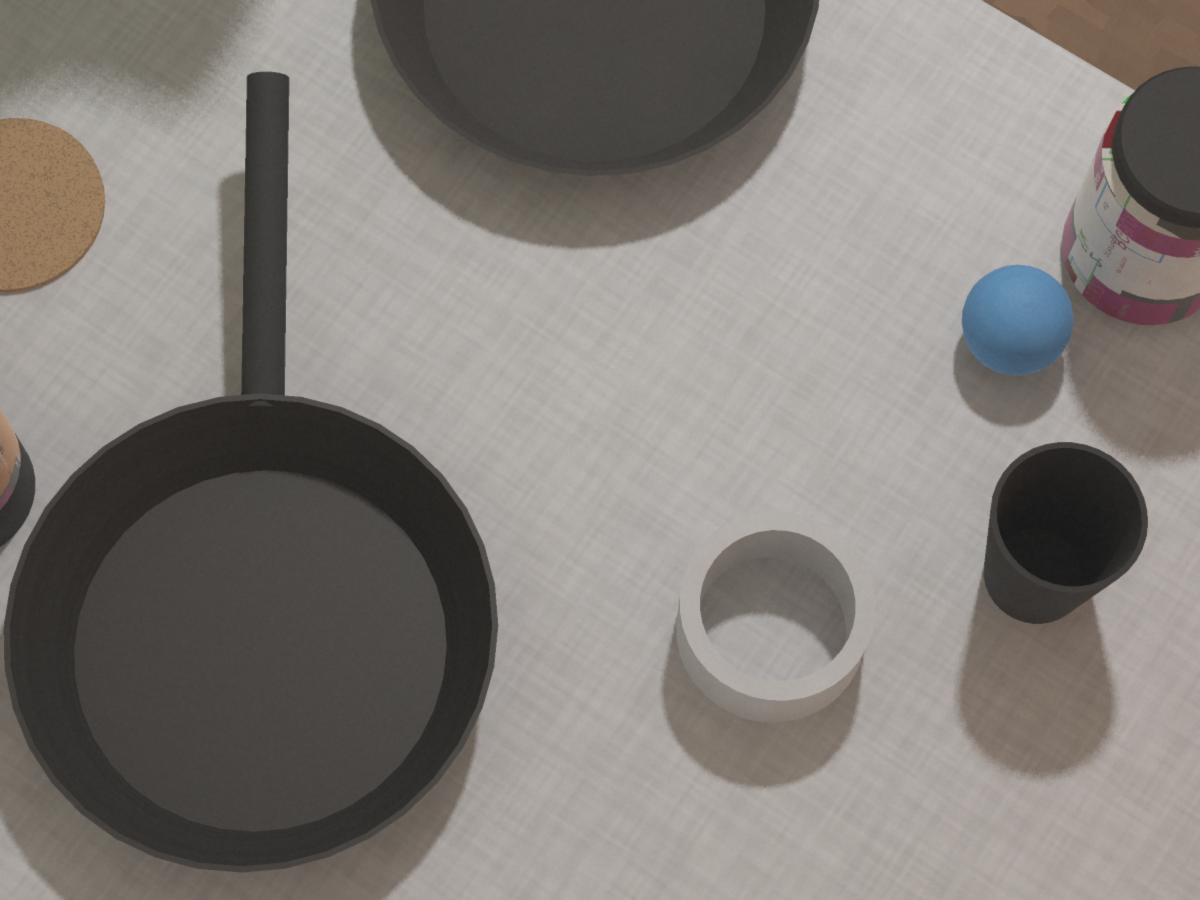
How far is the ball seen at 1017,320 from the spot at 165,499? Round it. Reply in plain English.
My estimate is 0.4 meters.
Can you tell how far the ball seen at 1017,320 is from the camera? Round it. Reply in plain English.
I'd say 1.3 meters.
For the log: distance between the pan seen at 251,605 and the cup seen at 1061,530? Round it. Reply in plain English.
They're about 0.4 meters apart.
